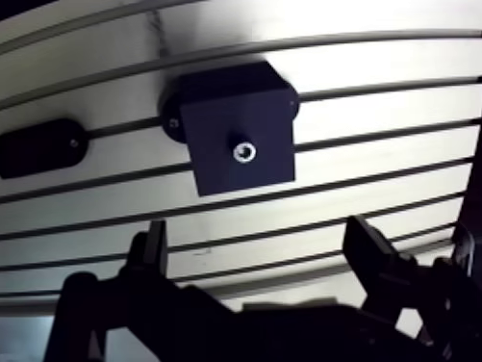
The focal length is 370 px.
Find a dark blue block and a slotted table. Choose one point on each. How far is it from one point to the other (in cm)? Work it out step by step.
Dark blue block: at (239, 125), depth ~ 24.5 cm
Slotted table: at (382, 105), depth ~ 30.9 cm
Offset in the image plane ~ 15.2 cm
Depth offset = 30.9 - 24.5 = 6.4 cm
Total distance = sqrt(offset in the image plane**2 + depth offset**2) = sqrt(15.2**2 + 6.4**2) = 16.5 cm
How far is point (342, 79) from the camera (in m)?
0.295
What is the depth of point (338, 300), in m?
0.450
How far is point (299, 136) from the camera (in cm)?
32.8
